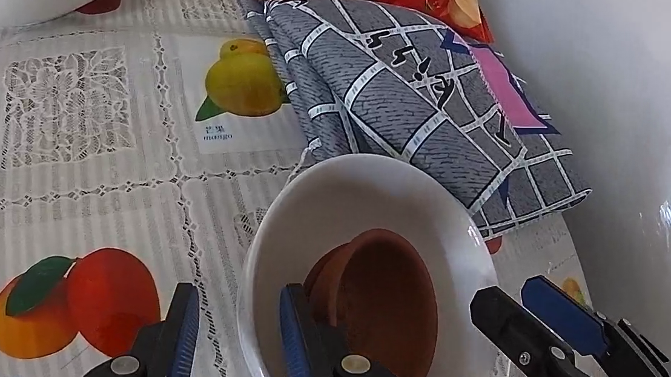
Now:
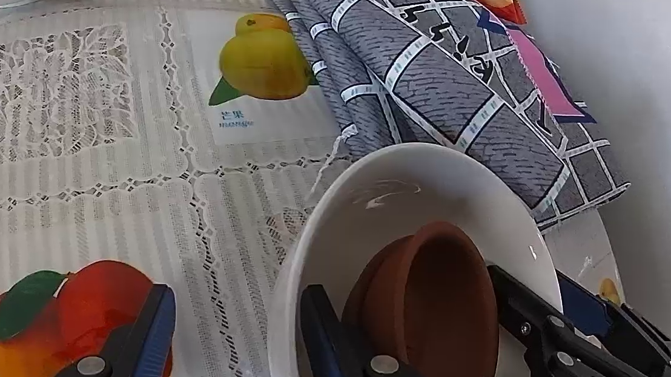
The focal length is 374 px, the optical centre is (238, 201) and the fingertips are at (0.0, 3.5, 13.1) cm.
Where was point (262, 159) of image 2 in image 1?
[239, 167]
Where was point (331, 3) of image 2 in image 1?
[302, 33]
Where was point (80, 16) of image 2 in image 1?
[85, 38]
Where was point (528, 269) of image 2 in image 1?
[464, 264]
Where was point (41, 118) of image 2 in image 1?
[52, 128]
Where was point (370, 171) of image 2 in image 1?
[318, 177]
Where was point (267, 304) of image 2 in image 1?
[241, 287]
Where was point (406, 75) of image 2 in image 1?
[361, 96]
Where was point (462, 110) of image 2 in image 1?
[407, 125]
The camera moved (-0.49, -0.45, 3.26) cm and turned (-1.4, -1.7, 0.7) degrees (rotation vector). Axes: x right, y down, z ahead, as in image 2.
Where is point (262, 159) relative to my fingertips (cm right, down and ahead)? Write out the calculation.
Match in image 1: (239, 167)
Lens distortion: too large to triangulate
Estimated depth ≈ 17.1 cm
Right of the camera = (x - centre x) · depth / focal length = (262 - 238) · 17.1 / 374 = 1.1 cm
Down from the camera = (y - centre y) · depth / focal length = (159 - 201) · 17.1 / 374 = -1.9 cm
From the fingertips = (right, down, depth) - fingertips = (1.1, -1.9, 17.1) - (0.0, 3.5, 13.1) = (1.1, -5.4, 4.0) cm
If I closed now, would that point be between the fingertips? no
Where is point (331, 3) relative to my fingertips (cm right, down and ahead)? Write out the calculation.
Match in image 1: (302, 33)
Lens distortion: too large to triangulate
Estimated depth ≈ 16.6 cm
Right of the camera ≈ 4.7 cm
Down from the camera ≈ -10.0 cm
From the fingertips = (right, down, depth) - fingertips = (4.7, -10.0, 16.6) - (0.0, 3.5, 13.1) = (4.7, -13.5, 3.5) cm
If I closed now, would that point be between the fingertips? no
